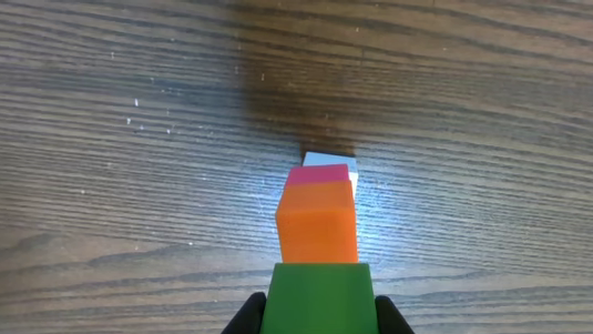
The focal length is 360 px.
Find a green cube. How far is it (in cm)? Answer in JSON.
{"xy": [317, 322], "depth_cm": 8.0}
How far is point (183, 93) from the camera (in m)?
0.181
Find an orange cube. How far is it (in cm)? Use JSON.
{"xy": [317, 220], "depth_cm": 12.0}
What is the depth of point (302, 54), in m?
0.174
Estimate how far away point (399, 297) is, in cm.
22.3
